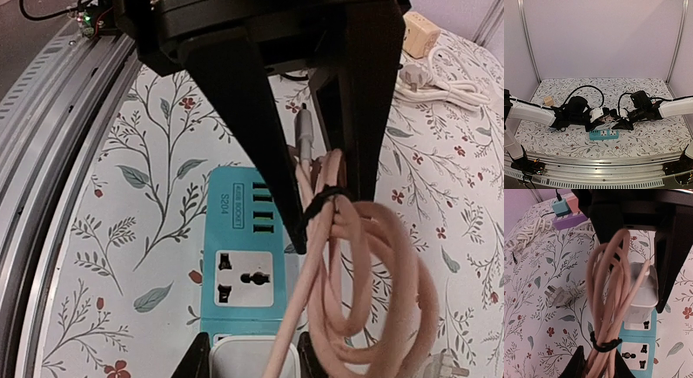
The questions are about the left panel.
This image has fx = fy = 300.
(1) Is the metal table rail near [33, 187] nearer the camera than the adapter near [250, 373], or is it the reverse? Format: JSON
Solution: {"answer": "adapter"}
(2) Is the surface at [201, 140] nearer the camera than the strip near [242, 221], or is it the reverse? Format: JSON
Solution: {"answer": "strip near [242, 221]"}
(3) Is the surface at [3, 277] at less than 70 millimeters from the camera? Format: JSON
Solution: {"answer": false}
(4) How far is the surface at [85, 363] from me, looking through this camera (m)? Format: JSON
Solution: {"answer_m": 0.150}
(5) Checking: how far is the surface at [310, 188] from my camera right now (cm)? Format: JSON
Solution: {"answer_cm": 9.2}
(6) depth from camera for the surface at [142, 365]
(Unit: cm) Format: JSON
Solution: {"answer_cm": 15.7}
